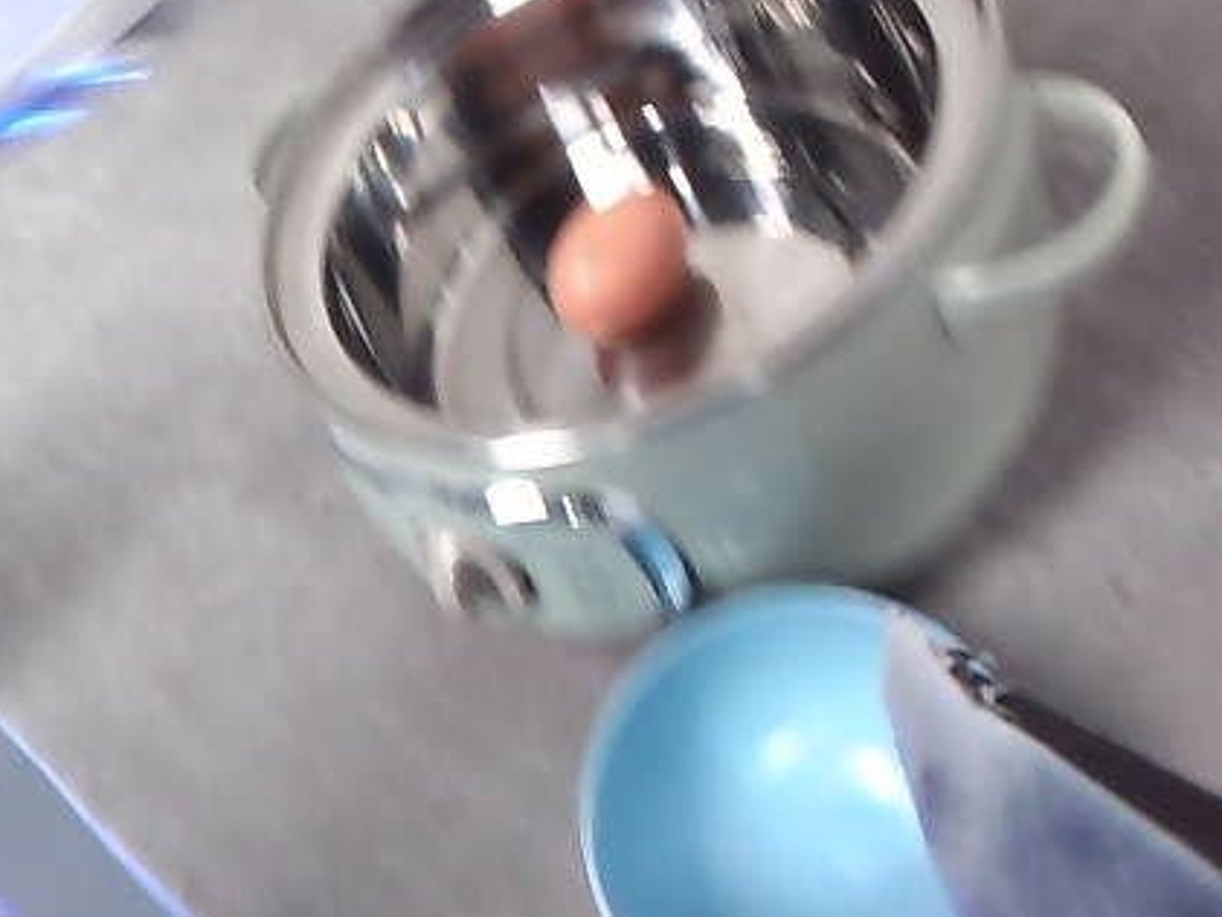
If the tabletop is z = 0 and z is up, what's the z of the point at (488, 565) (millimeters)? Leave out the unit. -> 90
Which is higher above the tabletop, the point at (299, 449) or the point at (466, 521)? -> point at (466, 521)
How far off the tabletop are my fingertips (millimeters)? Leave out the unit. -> 287
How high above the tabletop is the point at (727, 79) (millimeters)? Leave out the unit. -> 82
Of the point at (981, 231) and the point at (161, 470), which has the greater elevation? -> point at (981, 231)
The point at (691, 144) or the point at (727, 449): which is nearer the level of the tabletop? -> point at (691, 144)
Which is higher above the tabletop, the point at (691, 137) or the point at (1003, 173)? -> point at (1003, 173)
